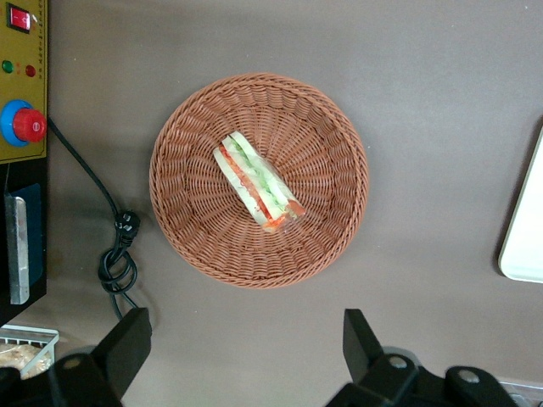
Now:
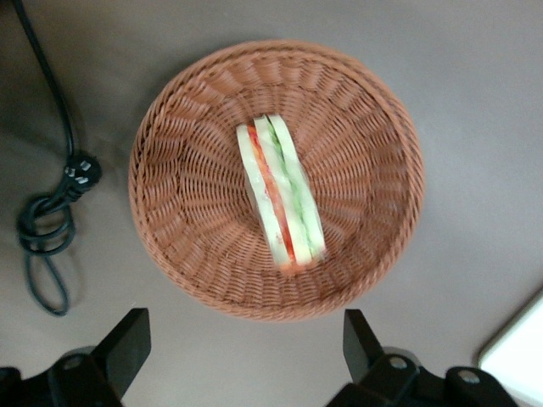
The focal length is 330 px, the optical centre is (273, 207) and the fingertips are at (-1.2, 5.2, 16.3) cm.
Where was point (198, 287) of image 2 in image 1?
[231, 275]
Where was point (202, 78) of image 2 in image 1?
[175, 128]
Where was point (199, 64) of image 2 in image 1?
[170, 119]
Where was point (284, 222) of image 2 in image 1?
[258, 197]
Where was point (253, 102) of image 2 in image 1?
[217, 129]
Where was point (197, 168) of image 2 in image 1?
[199, 190]
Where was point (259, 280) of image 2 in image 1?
[276, 256]
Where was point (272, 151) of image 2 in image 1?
[238, 156]
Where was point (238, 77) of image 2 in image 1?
[199, 117]
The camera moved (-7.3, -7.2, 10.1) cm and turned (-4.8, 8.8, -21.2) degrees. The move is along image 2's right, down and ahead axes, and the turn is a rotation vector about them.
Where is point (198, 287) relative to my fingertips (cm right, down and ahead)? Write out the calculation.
Match in image 1: (231, 275)
Lens distortion: small
With the camera's turn undone = (231, 275) rotated by (4.8, -8.8, 21.2) degrees = (162, 220)
Disparity in y = 220 - 287 = -67 px
Pixels from centre = 220 - 207 = 13 px
Depth = (focal length * move down - pixels from centre * move ahead) / disparity = (330 * (-7.2) - 13 * 10.1) / (-67) = (-2376 - 131.3) / (-67) = -2507.3 / (-67) = 37.4 cm
Right of the camera = (x - centre x) * depth / focal length = (198 - 273) * 37.4 / 330 = -8.5 cm
Down from the camera = (y - centre y) * depth / focal length = (287 - 207) * 37.4 / 330 = 9.1 cm
From the fingertips = (right, down, depth) - fingertips = (-8.5, 9.1, 37.4) - (-1.2, 5.2, 16.3) = (-7.3, 3.9, 21.1) cm
Between the fingers? no
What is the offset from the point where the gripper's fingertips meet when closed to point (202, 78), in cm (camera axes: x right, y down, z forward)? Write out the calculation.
Match in image 1: (175, 128)
Lens distortion: small
With the camera's turn undone = (175, 128) rotated by (4.8, -8.8, 21.2) degrees = (159, 51)
Disparity in x = 159 - 202 = -43 px
Pixels from centre = 159 - 273 = -114 px
Depth = (focal length * move right - pixels from centre * move ahead) / disparity = (330 * (-7.3) - (-114) * 10.1) / (-43) = (-2409 - (-1151.4)) / (-43) = -1257.6 / (-43) = 29.2 cm
Right of the camera ≈ -6.4 cm
Down from the camera ≈ -11.6 cm
From the fingertips = (right, down, depth) - fingertips = (-6.4, -11.6, 29.2) - (-1.2, 5.2, 16.3) = (-5.2, -16.8, 12.9) cm
Between the fingers? no
